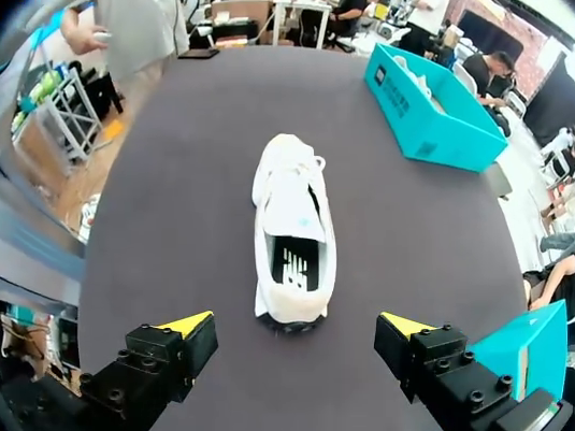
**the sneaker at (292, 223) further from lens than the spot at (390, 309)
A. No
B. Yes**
A. No

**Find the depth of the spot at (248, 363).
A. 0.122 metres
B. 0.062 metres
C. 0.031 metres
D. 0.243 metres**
D. 0.243 metres

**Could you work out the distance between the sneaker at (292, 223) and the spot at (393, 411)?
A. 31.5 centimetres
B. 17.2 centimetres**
A. 31.5 centimetres

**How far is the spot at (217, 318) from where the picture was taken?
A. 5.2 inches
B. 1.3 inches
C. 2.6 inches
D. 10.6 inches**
D. 10.6 inches

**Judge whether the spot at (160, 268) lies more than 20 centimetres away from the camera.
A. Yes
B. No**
A. Yes

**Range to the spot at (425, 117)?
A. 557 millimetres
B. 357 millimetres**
B. 357 millimetres

